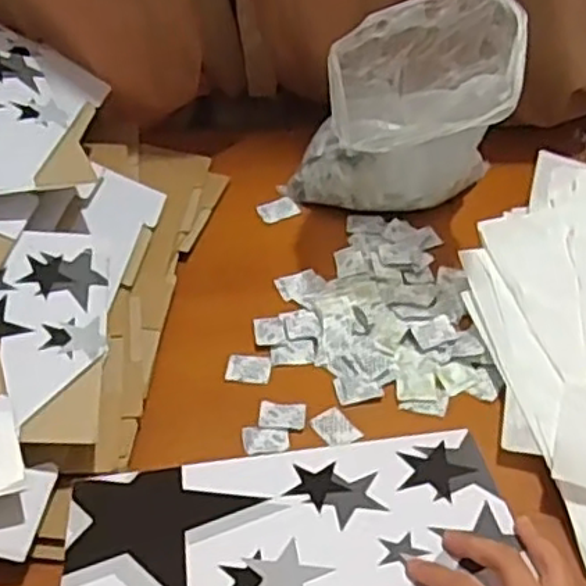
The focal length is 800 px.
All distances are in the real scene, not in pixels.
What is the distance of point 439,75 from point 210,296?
29.5 centimetres

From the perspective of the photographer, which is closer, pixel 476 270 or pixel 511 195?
pixel 476 270

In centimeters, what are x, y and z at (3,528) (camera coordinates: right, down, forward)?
(-21.5, 17.5, 57.9)

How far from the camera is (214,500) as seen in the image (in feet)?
1.707

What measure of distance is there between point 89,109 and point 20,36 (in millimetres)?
119

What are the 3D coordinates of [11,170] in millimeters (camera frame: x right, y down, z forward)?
(-244, -106, 695)

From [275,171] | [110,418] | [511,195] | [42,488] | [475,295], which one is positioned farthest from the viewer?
[275,171]

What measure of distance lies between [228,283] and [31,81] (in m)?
0.272

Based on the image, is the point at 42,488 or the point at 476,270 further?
the point at 476,270

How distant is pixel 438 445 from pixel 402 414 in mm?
143

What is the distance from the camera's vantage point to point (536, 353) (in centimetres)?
70.5

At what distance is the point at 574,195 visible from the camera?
2.655ft

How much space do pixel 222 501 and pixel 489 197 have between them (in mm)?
494

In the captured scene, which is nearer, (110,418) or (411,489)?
(411,489)

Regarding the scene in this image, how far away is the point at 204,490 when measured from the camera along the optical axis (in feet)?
1.732

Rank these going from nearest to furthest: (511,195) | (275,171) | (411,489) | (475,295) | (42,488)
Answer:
(411,489) < (42,488) < (475,295) < (511,195) < (275,171)

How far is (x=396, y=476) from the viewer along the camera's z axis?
52.8 cm

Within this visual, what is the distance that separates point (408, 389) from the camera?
709mm

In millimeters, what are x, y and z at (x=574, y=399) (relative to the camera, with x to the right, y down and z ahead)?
(236, 89, 673)

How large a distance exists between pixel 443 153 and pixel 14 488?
1.711 feet

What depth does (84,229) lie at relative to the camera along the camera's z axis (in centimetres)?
77.6

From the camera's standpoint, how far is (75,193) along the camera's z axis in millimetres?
778

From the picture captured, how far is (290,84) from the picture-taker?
933 millimetres
